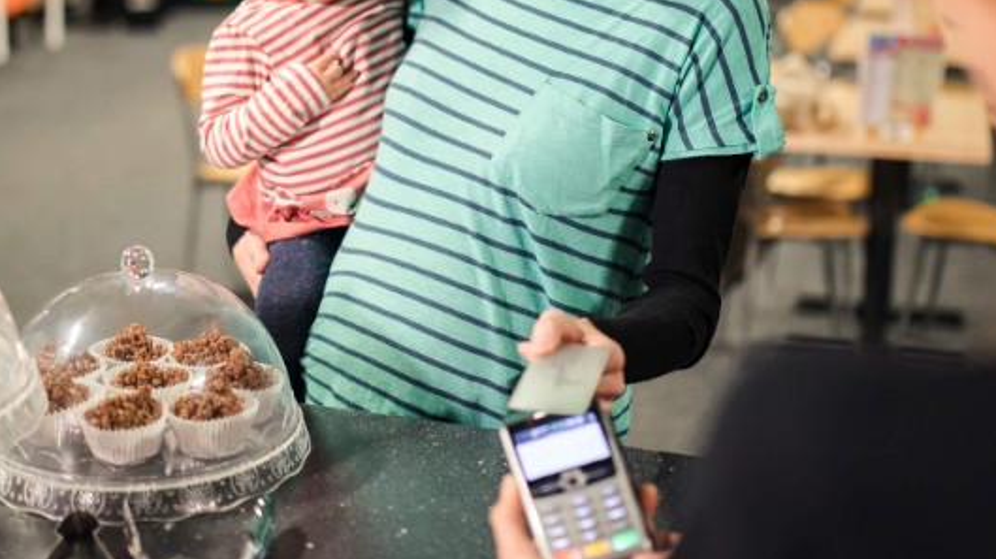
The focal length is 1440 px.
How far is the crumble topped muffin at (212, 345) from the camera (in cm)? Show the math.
Edge pixels: (175, 360), (236, 340)
Physical size ≈ 7.1 cm
Size in the image = sqrt((236 - 175)^2 + (360 - 340)^2) = 64 px
Distance from the camera = focal length * physical size / size in the image = 1440 * 7.1 / 64 = 159.8 cm
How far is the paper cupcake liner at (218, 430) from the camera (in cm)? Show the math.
Edge pixels: (169, 416), (256, 415)
Physical size ≈ 8.9 cm
Size in the image = sqrt((256 - 169)^2 + (416 - 415)^2) = 87 px
Distance from the camera = focal length * physical size / size in the image = 1440 * 8.9 / 87 = 147.3 cm
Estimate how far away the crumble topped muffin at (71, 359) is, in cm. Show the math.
Edge pixels: (35, 358), (98, 362)
Physical size ≈ 6.9 cm
Size in the image = sqrt((98 - 35)^2 + (362 - 358)^2) = 63 px
Distance from the camera = focal length * physical size / size in the image = 1440 * 6.9 / 63 = 157.7 cm
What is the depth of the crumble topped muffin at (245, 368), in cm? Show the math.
Edge pixels: (205, 373), (275, 373)
Physical size ≈ 7.6 cm
Size in the image = 275 - 205 = 70 px
Distance from the camera = focal length * physical size / size in the image = 1440 * 7.6 / 70 = 156.3 cm
